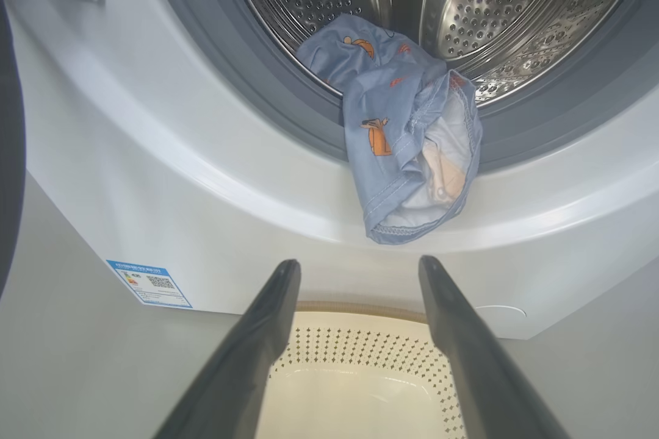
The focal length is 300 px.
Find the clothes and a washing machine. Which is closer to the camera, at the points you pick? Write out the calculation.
Clothes: pixel (406, 141), depth ≈ 19.5 cm
Washing machine: pixel (160, 182), depth ≈ 21.8 cm
Compare the depths: 19.5 < 21.8
Closer to the camera: clothes
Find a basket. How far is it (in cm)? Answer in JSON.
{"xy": [356, 378], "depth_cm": 39.2}
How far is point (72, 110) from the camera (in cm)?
17.5
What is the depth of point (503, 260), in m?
0.286
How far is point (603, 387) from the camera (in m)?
0.438
